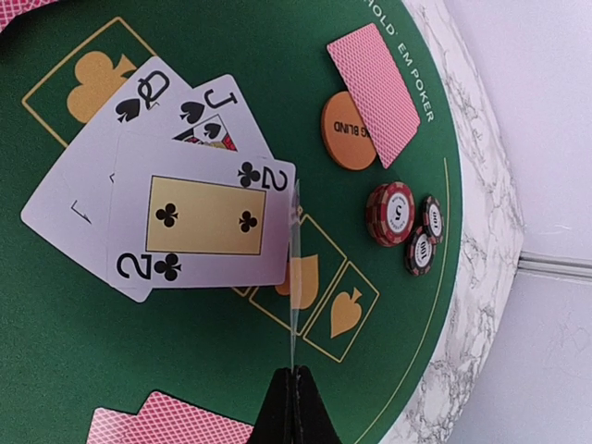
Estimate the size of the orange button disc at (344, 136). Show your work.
True size ≈ 4.7 cm
Endpoints: (328, 99), (360, 170)
Size in the image = √((360 − 328)² + (170 − 99)²) = 78 px
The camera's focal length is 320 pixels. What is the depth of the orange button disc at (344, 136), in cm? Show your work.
Depth = focal length × true size ÷ size in the image = 320 × 4.7 ÷ 78 = 19.3 cm
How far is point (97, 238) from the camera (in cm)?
11.0
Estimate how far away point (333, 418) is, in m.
0.197
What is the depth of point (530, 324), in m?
0.463
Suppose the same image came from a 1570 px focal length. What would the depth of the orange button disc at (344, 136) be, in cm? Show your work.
Depth = focal length × true size ÷ size in the image = 1570 × 4.7 ÷ 78 = 94.6 cm
